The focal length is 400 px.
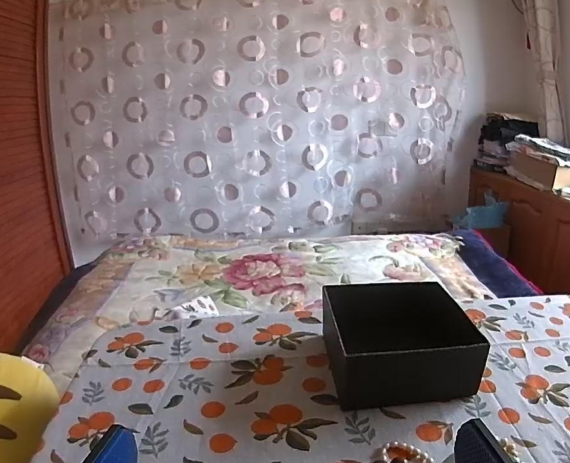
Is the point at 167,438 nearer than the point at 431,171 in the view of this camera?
Yes

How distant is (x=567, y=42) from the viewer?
5.495 ft

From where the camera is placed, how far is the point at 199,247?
1.465 meters

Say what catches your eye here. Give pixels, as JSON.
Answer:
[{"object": "box", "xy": [403, 349]}]

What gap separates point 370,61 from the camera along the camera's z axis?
2046 mm

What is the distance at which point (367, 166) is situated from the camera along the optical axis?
87.28 inches

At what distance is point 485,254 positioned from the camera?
1.341 m

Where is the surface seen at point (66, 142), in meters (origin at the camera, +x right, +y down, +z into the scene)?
(-1.243, -0.567, 2.010)

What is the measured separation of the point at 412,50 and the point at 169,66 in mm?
1327

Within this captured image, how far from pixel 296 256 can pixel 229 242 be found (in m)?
0.294

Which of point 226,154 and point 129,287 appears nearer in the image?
point 129,287

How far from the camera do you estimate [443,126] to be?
2.157m

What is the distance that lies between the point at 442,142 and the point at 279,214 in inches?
41.33

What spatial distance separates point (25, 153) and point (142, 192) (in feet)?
3.731

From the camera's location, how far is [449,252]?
1409 millimetres

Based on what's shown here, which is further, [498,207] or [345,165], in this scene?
[345,165]

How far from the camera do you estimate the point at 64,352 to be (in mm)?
723

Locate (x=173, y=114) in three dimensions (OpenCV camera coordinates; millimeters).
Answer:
(-600, -656, 2049)
